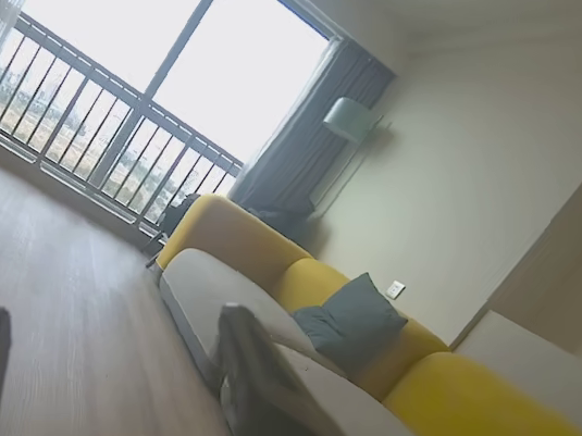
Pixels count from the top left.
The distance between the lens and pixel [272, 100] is 388.7 cm.
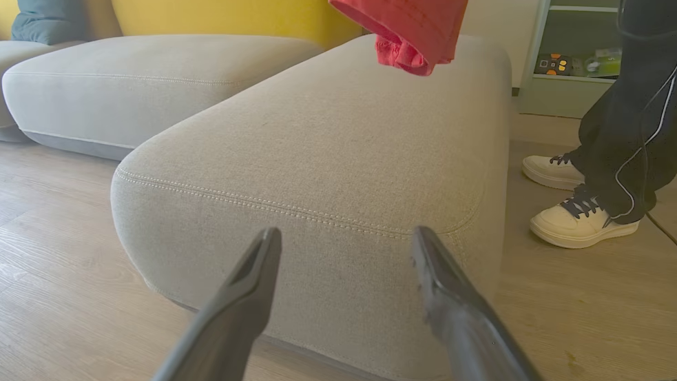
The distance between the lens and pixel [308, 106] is 56.0 cm.
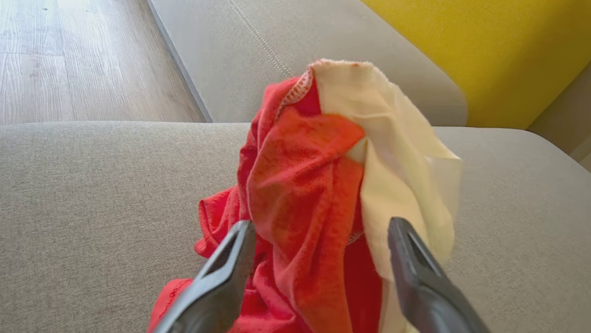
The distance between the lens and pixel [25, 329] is 17.9 cm.
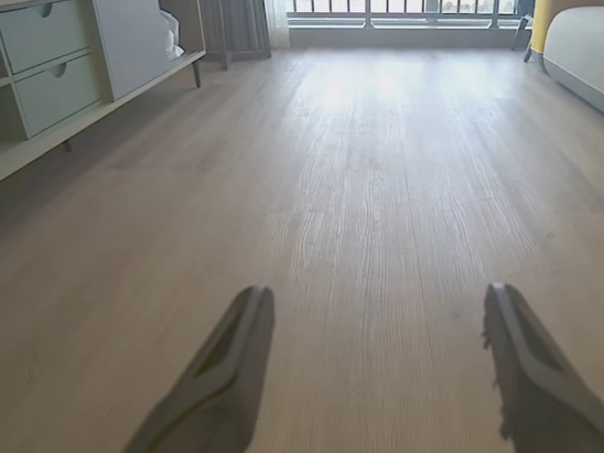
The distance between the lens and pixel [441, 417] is 72.8 cm.
